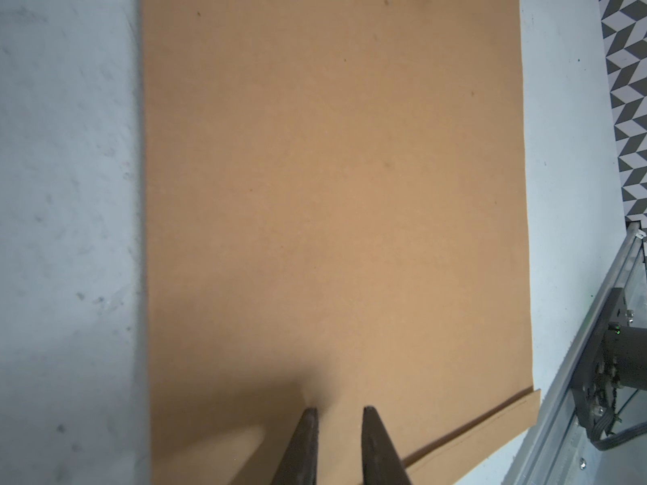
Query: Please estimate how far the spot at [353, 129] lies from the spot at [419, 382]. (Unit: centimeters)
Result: Somewhere around 12.1 centimeters.
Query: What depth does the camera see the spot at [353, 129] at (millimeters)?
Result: That's 122 millimeters.
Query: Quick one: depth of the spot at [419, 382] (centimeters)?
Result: 13.8 centimeters from the camera.
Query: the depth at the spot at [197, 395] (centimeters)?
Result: I'd say 8.1 centimeters.
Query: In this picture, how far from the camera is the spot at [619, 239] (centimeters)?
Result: It's about 40.9 centimeters away.
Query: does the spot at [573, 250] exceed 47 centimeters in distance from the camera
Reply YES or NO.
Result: NO
